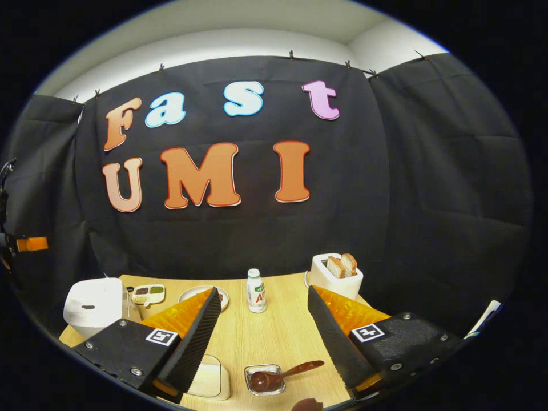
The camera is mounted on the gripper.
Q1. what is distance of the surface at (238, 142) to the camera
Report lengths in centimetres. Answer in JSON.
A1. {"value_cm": 73.3}

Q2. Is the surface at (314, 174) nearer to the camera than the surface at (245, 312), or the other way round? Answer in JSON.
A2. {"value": "surface at (245, 312)"}

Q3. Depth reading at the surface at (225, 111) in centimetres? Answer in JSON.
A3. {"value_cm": 70.7}

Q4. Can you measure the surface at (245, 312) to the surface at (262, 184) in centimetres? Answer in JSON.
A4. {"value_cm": 57.0}

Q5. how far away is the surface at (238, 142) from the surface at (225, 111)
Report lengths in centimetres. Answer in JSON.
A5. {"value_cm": 18.8}

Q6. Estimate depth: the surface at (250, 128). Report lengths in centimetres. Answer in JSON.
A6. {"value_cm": 73.4}

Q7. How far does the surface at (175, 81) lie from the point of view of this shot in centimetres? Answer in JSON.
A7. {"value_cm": 63.9}

